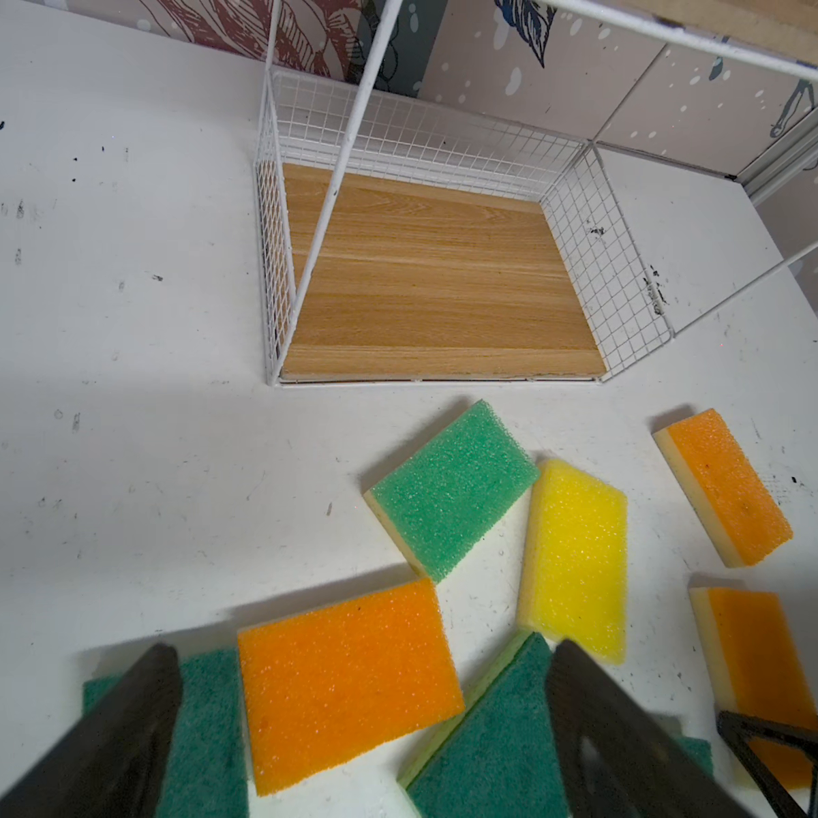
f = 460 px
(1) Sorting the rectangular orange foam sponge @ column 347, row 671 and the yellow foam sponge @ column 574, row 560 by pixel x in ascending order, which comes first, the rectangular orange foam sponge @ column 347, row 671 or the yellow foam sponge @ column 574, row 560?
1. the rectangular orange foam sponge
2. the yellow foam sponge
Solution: 1.
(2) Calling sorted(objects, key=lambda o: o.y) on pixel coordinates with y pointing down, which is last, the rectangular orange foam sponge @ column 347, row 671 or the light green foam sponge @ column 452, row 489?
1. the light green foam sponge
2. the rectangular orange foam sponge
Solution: 2.
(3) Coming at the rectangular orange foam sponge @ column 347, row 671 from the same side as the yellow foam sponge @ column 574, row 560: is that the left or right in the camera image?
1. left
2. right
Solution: 2.
